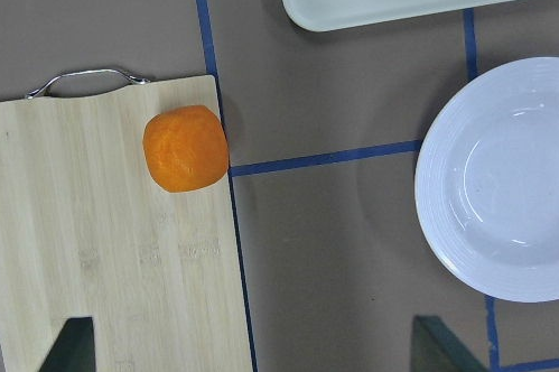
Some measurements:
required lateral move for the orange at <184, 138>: left
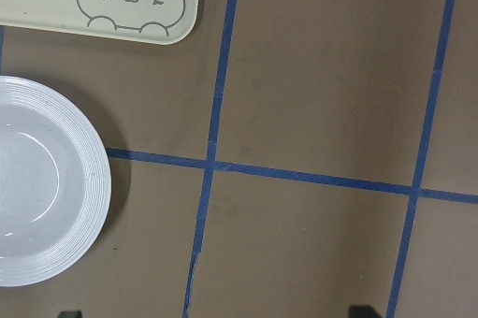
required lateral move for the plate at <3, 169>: left
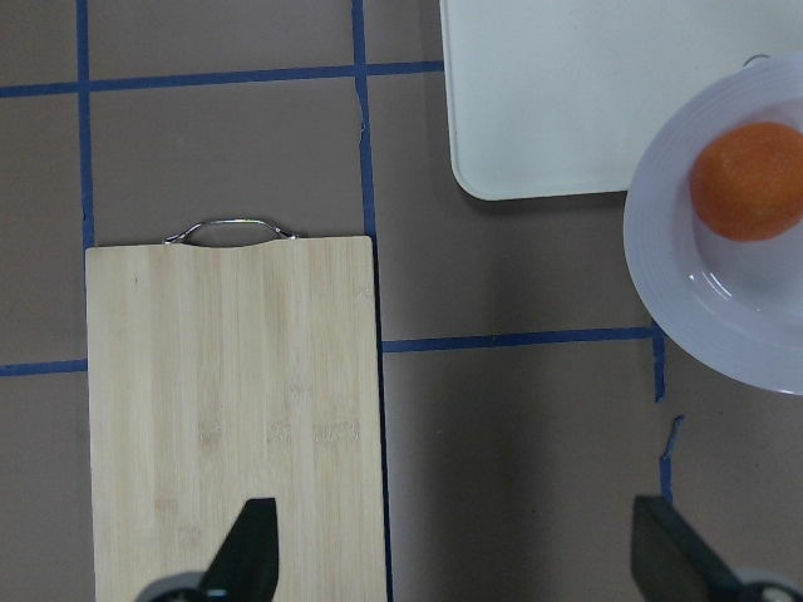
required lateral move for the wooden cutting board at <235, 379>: left
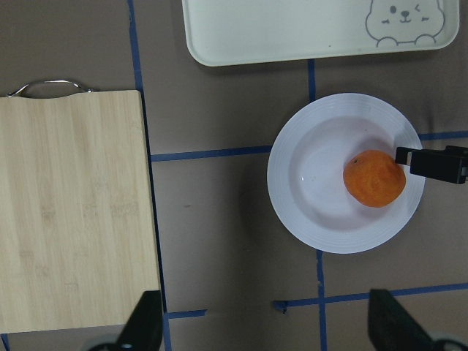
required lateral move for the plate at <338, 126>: right
